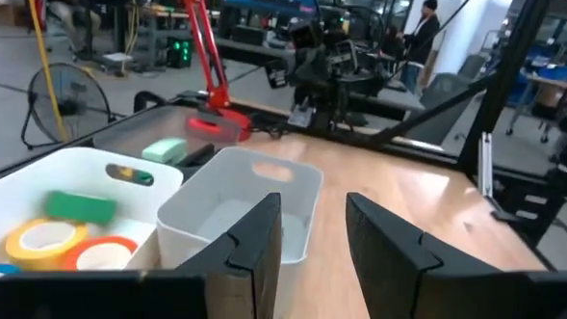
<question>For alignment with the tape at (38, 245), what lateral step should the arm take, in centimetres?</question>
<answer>Left 23 centimetres</answer>
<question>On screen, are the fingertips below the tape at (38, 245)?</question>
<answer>No</answer>
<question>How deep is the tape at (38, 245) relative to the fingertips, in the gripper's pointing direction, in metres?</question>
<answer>0.13 metres</answer>
